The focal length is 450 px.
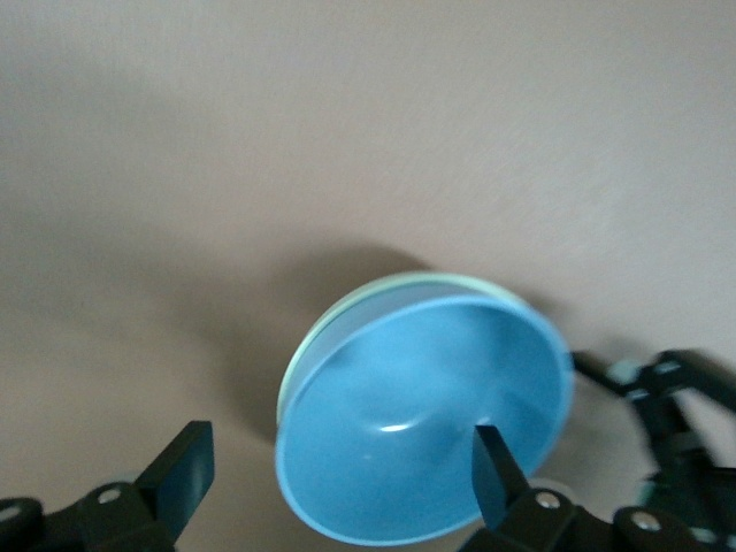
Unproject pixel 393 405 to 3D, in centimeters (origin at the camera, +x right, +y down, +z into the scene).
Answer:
(1.2, 6.9, 24.9)

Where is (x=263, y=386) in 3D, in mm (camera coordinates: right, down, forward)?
(-61, 60, 252)

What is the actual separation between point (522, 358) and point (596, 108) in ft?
0.439

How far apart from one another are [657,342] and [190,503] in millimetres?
273

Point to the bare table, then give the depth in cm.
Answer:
(368,116), 21.6 cm

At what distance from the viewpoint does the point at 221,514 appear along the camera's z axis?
27.4cm

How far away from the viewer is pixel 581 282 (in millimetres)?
256

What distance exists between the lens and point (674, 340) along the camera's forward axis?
27.6 centimetres

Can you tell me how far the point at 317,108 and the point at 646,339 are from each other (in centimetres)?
23.7

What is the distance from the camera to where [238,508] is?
0.274 metres

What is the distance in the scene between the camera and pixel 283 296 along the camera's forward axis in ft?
0.779

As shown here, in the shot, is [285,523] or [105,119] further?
[285,523]

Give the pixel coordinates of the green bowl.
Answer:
[430,277]

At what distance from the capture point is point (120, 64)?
0.197m

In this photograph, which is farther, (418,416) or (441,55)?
(418,416)

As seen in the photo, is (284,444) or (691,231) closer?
(284,444)

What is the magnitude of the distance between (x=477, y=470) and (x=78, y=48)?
0.773 ft

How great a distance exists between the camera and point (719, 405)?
19.5 cm

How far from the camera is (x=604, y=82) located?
0.736 ft
